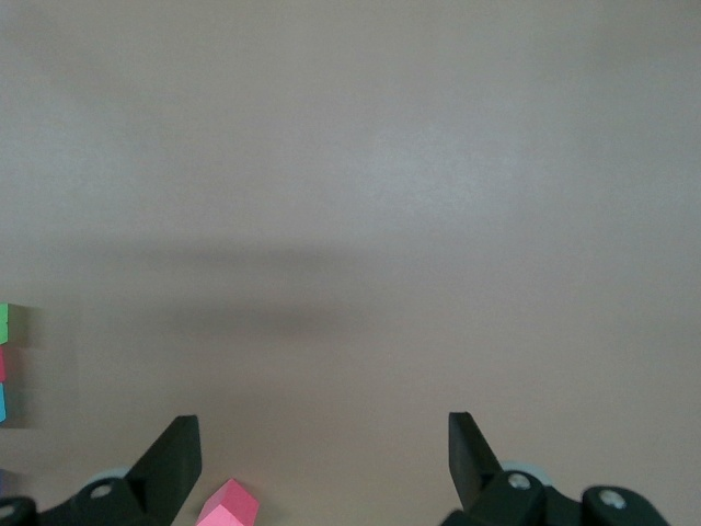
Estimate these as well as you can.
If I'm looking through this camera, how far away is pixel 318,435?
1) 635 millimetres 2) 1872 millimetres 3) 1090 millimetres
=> 1
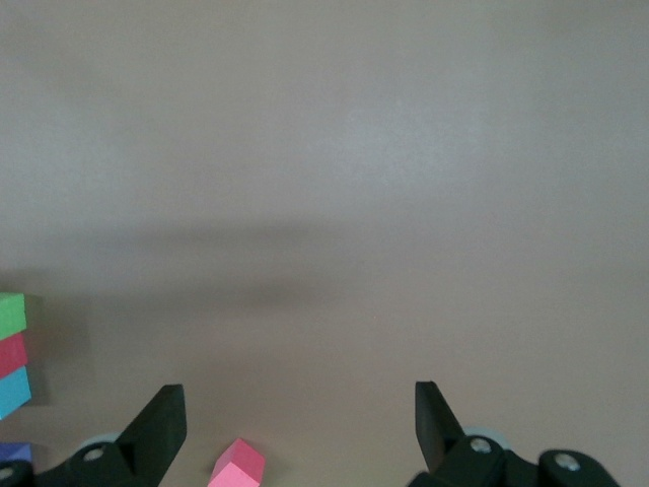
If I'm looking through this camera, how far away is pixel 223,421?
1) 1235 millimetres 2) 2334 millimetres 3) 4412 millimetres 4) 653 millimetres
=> 4
